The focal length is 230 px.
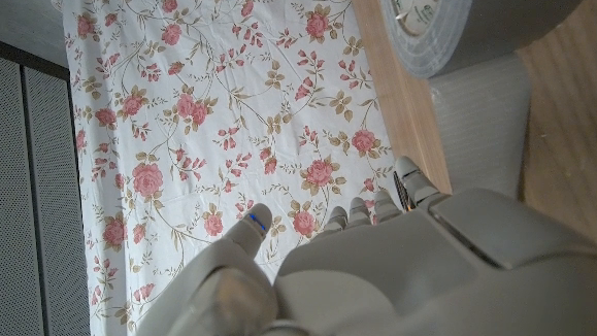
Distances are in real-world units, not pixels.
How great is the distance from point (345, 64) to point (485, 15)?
43.7 cm

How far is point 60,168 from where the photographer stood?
39.77 inches

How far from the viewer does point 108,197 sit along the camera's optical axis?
615mm

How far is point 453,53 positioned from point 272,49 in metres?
0.506

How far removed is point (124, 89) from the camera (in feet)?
2.106

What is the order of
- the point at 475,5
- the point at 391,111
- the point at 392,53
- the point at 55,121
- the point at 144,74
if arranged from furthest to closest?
the point at 55,121 → the point at 144,74 → the point at 391,111 → the point at 392,53 → the point at 475,5

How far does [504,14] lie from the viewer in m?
0.115

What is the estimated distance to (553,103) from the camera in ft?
0.445

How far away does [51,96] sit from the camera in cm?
102.8

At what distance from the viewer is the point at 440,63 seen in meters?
0.141

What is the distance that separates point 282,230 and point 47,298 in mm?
1092

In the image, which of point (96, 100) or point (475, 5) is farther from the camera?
point (96, 100)

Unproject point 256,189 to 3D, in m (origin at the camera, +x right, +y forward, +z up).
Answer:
(-0.097, 0.530, -0.045)

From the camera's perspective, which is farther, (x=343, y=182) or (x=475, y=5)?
(x=343, y=182)

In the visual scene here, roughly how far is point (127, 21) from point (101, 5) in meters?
0.101

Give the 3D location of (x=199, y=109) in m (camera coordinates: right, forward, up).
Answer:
(-0.250, 0.591, 0.135)

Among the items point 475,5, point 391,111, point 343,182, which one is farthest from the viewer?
point 343,182

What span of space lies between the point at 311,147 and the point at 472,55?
386 mm

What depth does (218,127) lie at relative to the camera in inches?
22.54

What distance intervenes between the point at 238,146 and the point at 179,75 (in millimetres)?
252

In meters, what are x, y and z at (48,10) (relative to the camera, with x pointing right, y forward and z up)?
(-0.888, 0.857, 0.514)

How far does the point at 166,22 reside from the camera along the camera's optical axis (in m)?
0.652

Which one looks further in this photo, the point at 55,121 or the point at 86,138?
the point at 55,121
